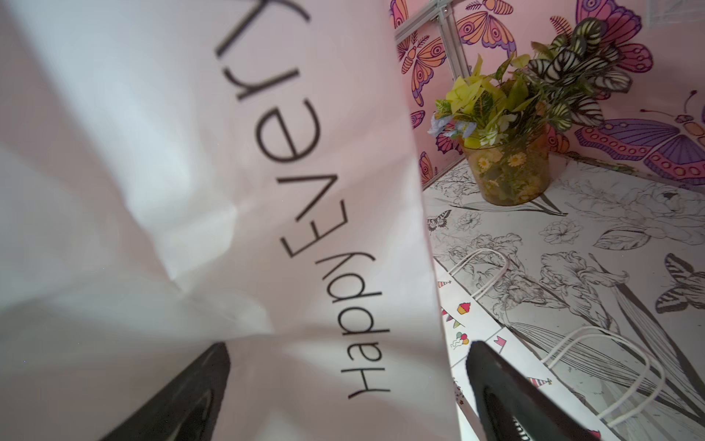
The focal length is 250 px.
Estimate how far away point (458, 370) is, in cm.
41.4
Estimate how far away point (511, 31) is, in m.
0.550
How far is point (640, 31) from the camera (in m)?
0.378
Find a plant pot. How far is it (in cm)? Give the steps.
Position in the image: (506, 171)
Endpoints: (506, 144), (521, 204)
Apparent span = sqrt((521 - 506)^2 + (204 - 144)^2) = 62 px
Physical span: about 14.1 cm
Depth = focal length * physical span / apparent span = 250 * 14.1 / 62 = 56.9 cm
